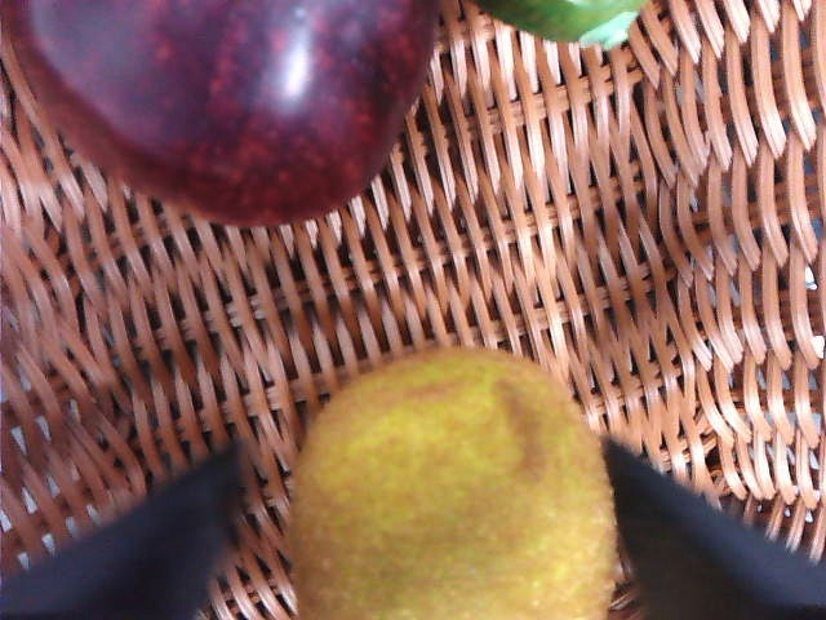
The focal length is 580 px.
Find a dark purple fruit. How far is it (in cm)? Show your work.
Pixel: (226, 97)
Opposite edges: (50, 113), (404, 113)
Apparent size = 404 - 50 = 354 px
Physical size ~ 4.7 cm
Depth = focal length * physical size / apparent size = 580 * 4.7 / 354 = 7.7 cm
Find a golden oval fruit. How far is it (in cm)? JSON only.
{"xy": [452, 496], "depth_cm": 8.8}
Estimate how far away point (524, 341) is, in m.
0.139
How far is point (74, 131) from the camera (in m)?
0.077
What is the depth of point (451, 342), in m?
0.136
